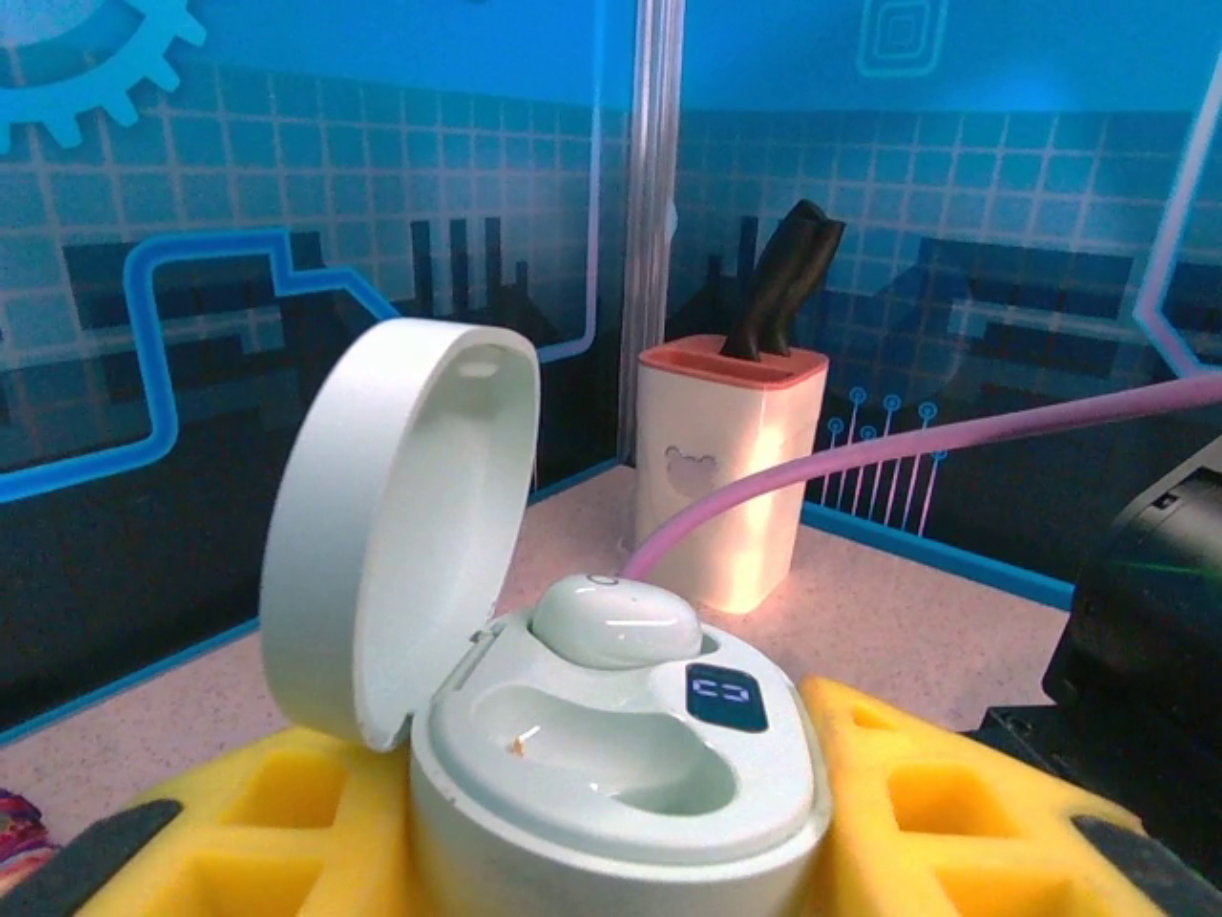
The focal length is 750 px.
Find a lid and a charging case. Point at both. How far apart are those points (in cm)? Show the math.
Lid: pixel (409, 533), depth ~ 8.1 cm
Charging case: pixel (579, 791), depth ~ 5.7 cm
Difference in the image plane ~ 2.6 cm
Depth difference = 8.1 - 5.7 = 2.4 cm
Total distance = sqrt(difference in the image plane**2 + depth difference**2) = sqrt(2.6**2 + 2.4**2) = 3.5 cm
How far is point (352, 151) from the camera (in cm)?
58.2
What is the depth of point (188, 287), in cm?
51.3
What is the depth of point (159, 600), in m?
0.553
